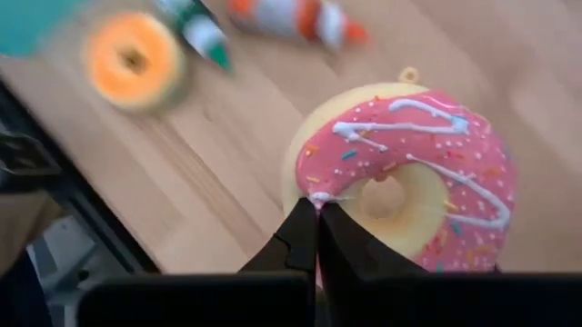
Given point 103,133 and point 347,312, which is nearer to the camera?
point 347,312

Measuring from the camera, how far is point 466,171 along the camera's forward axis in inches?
3.78

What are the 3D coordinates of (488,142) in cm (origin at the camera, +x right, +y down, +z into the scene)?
(6.6, -0.6, 9.7)

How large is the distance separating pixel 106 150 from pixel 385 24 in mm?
277

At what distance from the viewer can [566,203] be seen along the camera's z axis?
24.4cm

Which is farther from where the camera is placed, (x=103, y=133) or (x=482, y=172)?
(x=103, y=133)

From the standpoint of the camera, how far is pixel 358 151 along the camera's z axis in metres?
0.097

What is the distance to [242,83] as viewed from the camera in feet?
0.868

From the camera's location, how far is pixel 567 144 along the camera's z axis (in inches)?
9.64

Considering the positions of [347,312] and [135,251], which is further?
[135,251]

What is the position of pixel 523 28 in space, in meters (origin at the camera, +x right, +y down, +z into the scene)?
(0.200, -0.113, 0.249)

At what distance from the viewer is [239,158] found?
26.4 cm

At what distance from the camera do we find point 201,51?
24.9cm

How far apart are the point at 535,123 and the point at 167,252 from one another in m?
0.339

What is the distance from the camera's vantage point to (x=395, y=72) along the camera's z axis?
0.839 ft

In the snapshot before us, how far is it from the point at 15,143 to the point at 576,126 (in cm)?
46.8

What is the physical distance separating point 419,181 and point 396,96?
3.0cm
